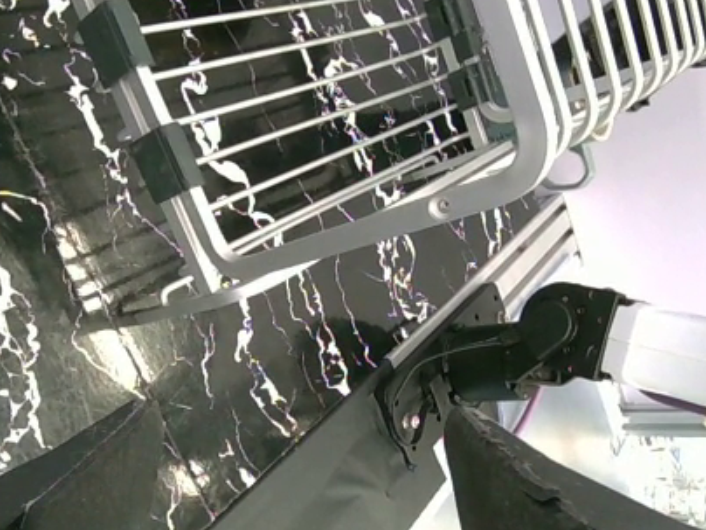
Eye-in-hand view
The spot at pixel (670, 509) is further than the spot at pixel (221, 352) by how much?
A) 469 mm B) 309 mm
A) 469 mm
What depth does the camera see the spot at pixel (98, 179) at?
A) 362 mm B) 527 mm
A) 362 mm
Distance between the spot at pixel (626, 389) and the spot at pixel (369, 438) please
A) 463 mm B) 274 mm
A) 463 mm
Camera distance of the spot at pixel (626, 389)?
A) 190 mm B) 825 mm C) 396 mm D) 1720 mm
B) 825 mm
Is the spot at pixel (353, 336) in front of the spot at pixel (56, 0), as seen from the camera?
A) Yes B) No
B) No
